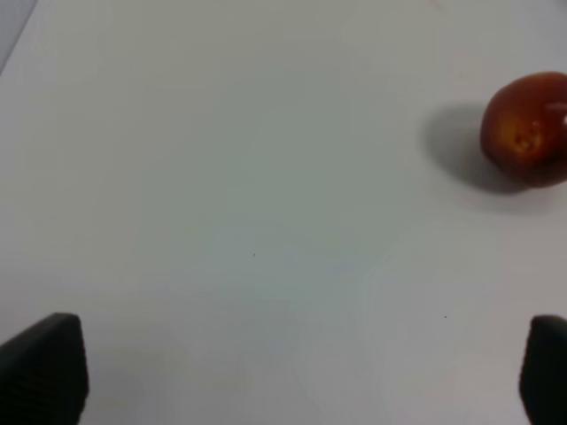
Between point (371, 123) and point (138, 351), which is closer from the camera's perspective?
point (138, 351)

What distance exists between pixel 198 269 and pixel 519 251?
0.720 ft

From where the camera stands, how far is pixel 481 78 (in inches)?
17.82

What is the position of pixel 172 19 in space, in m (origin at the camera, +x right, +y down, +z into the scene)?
(-0.103, -0.175, 0.482)

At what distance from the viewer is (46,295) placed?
1.138 feet

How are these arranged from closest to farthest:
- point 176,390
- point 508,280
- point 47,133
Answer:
point 176,390
point 508,280
point 47,133

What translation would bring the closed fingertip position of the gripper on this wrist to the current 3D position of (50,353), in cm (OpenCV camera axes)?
(-5.0, -0.3, -1.9)

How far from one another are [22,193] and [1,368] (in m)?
0.33

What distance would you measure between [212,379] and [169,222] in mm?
114

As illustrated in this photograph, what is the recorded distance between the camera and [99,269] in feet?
1.17

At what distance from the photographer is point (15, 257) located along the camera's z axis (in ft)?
1.18

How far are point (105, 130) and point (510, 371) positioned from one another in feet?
1.08

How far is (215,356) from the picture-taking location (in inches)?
12.97

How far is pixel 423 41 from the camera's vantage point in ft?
1.56

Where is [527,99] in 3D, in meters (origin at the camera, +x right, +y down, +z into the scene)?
(0.156, -0.076, 0.353)

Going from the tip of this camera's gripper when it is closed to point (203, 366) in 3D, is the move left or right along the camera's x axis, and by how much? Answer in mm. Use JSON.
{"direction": "left", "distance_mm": 55}

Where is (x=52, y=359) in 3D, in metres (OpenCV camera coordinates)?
(-0.046, 0.028, 0.106)

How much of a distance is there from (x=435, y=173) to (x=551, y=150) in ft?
0.26

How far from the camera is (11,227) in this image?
1.220 ft

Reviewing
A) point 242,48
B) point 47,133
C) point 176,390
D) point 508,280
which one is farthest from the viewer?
point 242,48

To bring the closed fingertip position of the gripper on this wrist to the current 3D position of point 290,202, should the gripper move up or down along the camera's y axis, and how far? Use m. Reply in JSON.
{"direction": "up", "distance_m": 0.040}

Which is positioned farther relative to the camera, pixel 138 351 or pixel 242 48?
pixel 242 48

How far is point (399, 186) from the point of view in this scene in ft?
1.30

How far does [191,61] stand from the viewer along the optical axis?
45.6 centimetres

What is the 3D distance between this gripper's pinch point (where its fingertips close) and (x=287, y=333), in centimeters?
21.8

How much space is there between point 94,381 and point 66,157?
171mm

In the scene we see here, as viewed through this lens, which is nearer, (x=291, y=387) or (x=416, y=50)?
(x=291, y=387)
